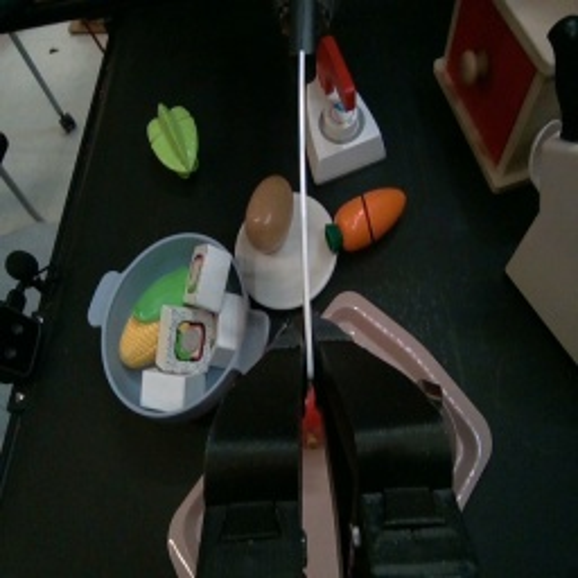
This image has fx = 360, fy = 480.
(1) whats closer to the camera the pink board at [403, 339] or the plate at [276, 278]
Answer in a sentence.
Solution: The nearer to the camera, of the pink board at [403, 339] and the plate at [276, 278], is the pink board.
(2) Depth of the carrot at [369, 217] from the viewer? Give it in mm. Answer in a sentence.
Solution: The range from the camera to the carrot at [369, 217] is 319 mm.
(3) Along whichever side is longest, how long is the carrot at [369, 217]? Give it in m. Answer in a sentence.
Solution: Judging from the image, the carrot at [369, 217] is about 0.079 m long.
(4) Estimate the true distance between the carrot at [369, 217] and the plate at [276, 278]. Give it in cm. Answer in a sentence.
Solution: The vector from the carrot at [369, 217] to the plate at [276, 278] has a length of 9.5 cm.
